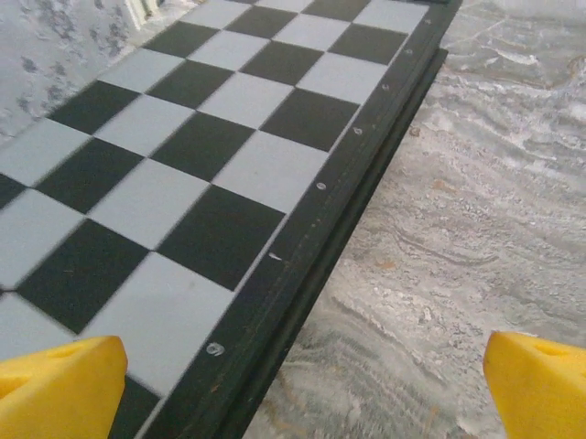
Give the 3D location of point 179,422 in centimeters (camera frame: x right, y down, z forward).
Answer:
(-3.6, 6.1, 10.8)

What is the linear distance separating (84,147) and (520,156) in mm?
246

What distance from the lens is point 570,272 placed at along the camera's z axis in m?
0.17

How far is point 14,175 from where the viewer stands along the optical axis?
176mm

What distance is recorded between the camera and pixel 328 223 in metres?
0.15

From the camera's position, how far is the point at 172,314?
0.13m

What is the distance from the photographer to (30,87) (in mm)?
302

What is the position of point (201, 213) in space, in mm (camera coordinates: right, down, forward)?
(-41, -3, 154)

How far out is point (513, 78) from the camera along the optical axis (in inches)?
10.20

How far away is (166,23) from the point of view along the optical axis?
1.177 ft

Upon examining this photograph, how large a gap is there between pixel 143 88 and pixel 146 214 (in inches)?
3.86

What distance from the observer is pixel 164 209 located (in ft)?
0.51

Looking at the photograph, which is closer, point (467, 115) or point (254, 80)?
point (254, 80)

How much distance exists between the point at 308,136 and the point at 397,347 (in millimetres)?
106

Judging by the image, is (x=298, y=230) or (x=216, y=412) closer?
(x=216, y=412)

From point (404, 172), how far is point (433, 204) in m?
0.03

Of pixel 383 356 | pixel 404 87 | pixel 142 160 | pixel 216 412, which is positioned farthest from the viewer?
pixel 404 87

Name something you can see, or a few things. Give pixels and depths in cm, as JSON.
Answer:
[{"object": "black-and-white chequered board", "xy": [165, 165], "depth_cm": 17.2}]
